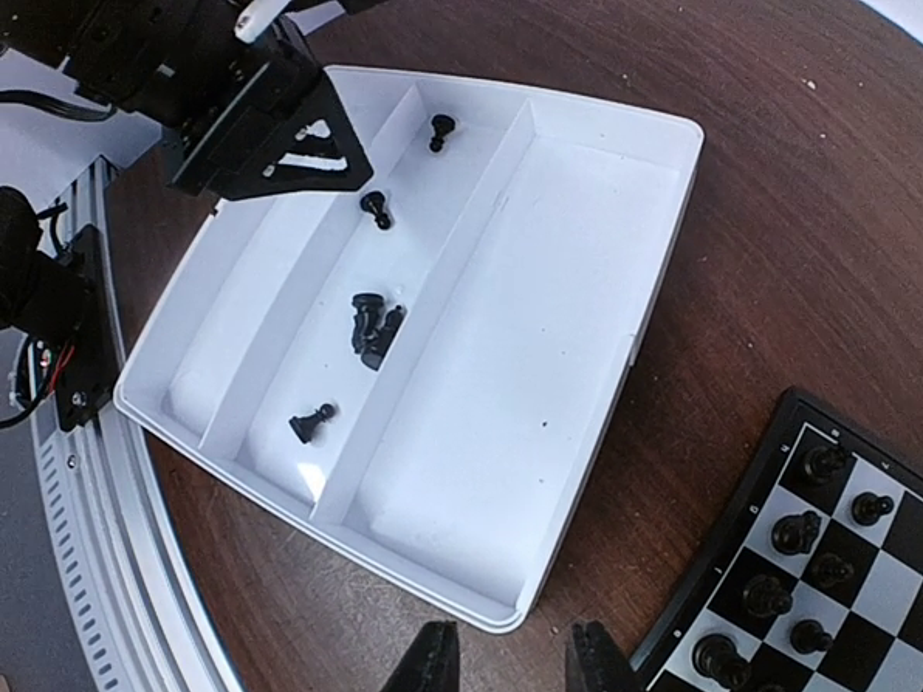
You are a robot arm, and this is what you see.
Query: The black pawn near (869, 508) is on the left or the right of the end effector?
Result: right
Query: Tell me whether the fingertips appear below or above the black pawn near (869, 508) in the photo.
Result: Below.
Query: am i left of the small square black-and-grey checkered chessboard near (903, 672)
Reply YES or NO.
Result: YES.
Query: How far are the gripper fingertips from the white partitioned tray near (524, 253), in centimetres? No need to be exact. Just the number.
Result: 22
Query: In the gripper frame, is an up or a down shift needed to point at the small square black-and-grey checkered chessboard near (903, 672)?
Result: down
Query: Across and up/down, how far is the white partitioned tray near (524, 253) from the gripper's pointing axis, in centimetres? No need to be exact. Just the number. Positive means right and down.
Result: 1, -3
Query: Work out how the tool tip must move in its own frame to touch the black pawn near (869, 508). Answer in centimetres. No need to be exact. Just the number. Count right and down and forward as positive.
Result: 16, 5, 8
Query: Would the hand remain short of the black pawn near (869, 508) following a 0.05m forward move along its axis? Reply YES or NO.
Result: YES.
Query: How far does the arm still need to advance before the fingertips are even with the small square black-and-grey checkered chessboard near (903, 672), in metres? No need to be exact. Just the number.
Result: 0.03
